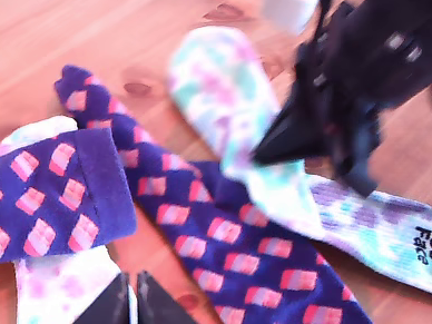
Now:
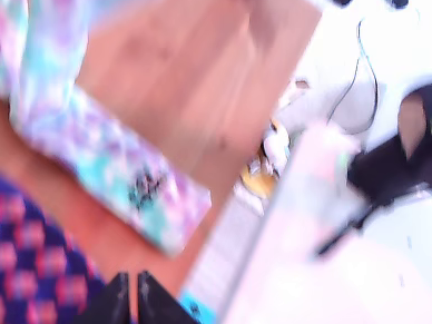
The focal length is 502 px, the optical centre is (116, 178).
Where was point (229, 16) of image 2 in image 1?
out of view
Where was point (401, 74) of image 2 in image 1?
out of view
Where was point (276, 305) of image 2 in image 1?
out of view
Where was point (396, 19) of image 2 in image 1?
out of view
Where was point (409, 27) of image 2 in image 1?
out of view
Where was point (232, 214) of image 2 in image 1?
out of view
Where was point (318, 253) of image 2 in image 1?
out of view
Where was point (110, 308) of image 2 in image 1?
on the gripper
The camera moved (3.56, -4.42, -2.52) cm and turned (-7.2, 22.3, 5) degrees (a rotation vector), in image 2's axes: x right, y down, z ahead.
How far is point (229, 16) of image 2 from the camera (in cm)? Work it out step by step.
Same point in image 1: out of view, so can't triangulate
Depth ≈ 60.9 cm
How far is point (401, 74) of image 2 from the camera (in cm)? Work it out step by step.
Same point in image 1: out of view, so can't triangulate
Depth ≈ 202.0 cm
